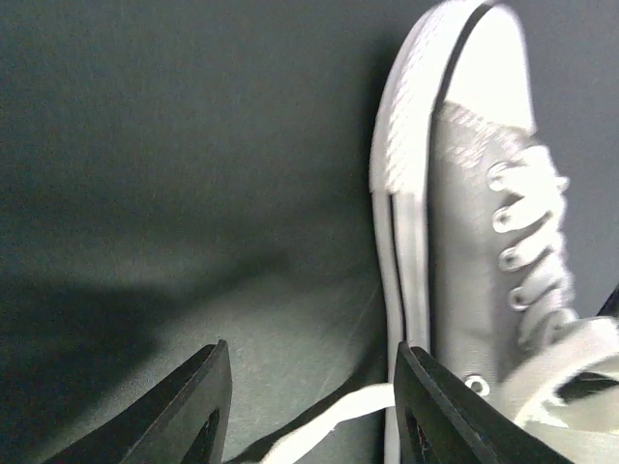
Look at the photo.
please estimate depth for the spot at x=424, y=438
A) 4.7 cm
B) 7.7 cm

B) 7.7 cm

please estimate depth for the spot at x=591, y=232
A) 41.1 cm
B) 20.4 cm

A) 41.1 cm

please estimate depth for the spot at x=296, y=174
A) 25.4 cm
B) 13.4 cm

B) 13.4 cm

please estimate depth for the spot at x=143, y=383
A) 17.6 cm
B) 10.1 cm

B) 10.1 cm

